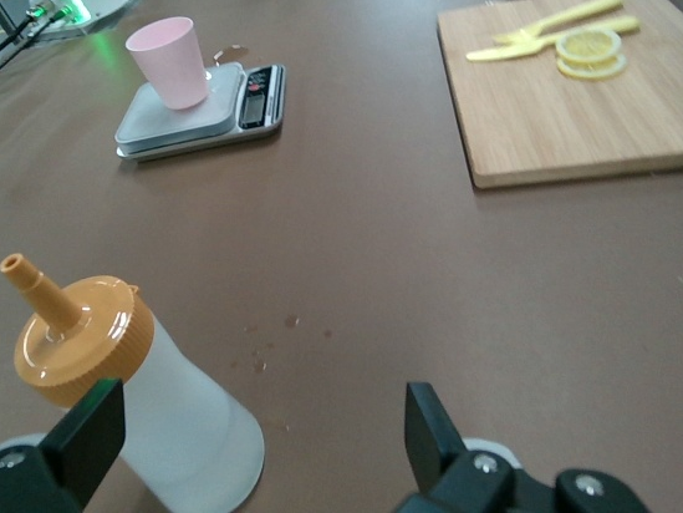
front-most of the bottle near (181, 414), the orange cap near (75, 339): orange cap
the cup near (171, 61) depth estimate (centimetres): 51.3
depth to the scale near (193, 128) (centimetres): 53.5
